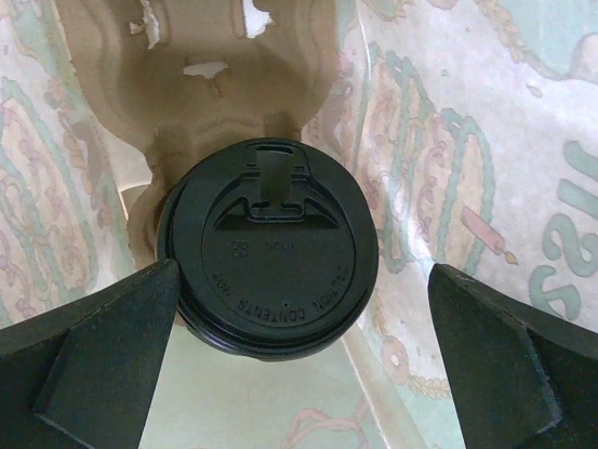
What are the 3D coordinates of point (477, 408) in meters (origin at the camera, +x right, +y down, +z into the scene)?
(0.044, 0.046, 0.105)

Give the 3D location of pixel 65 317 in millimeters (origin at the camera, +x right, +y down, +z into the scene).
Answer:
(-50, 20, 92)

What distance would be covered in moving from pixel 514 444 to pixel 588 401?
2.9cm

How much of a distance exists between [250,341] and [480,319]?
0.229 ft

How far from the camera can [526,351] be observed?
8.1 centimetres

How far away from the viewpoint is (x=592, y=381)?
0.063m

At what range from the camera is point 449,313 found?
126 mm

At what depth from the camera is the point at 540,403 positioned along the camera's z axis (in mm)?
77

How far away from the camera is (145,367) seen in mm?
120

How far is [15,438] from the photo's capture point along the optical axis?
2.72 inches

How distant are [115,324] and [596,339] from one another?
102 millimetres

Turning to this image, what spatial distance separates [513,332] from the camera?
87 millimetres

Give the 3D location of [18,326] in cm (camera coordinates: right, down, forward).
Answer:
(-5.8, 2.1, 8.9)

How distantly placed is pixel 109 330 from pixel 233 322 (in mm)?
42

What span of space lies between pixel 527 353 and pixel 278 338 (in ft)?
0.247

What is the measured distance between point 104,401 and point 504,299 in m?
0.097

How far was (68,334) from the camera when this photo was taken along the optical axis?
8.3 centimetres

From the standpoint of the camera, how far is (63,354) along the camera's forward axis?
8.0cm
